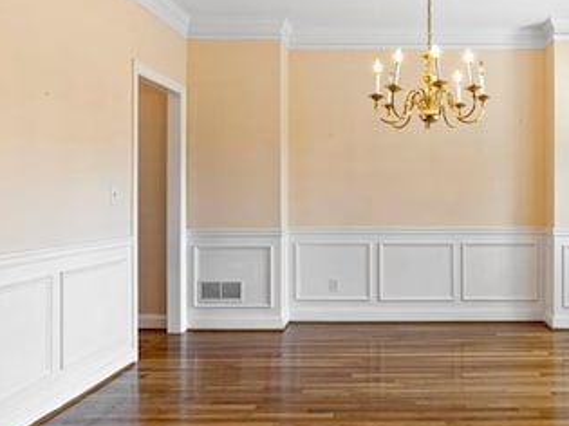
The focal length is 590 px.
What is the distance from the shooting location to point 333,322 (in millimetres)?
5724

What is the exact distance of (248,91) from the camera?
18.4 ft

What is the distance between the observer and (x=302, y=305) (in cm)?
581

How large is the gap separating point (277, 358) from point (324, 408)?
3.84 ft

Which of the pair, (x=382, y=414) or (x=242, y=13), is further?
(x=242, y=13)

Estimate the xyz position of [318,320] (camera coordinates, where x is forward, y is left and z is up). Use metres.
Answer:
(5.78, -0.36, -1.05)

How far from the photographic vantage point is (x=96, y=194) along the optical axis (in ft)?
13.7

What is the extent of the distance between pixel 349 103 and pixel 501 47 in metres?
1.58

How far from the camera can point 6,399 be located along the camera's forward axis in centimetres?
333

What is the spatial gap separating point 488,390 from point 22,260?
9.08 feet

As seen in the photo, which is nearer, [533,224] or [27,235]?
[27,235]

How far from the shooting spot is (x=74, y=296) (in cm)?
395

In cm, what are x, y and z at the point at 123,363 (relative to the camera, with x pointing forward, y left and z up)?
(454, 111, -108)

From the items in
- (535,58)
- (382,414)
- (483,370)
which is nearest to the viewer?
(382,414)

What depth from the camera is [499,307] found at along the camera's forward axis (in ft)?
17.9

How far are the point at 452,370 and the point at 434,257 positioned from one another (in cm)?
173

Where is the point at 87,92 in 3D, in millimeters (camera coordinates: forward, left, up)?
(4076, 1223, 775)

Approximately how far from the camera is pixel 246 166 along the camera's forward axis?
5.62 m

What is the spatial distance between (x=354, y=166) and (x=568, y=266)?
2.24 metres

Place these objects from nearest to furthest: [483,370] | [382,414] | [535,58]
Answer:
[382,414], [483,370], [535,58]

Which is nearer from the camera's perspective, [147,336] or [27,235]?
[27,235]

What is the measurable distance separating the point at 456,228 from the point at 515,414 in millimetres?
2612

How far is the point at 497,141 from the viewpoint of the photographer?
5.42 metres
